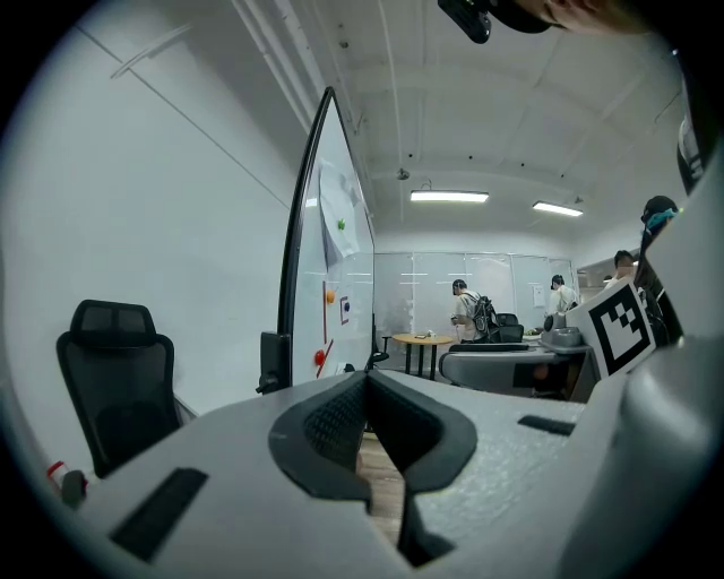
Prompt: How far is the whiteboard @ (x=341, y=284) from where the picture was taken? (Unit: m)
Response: 0.457 meters from the camera.

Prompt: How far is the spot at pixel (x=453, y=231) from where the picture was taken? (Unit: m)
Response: 3.438 meters from the camera.

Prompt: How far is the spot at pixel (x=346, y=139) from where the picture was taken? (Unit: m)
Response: 0.456 meters from the camera.

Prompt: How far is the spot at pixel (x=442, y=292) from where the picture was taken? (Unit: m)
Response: 3.344 meters from the camera.

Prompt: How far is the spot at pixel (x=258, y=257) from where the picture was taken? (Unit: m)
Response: 1.298 meters from the camera.

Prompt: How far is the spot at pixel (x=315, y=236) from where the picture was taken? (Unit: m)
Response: 0.286 meters from the camera.

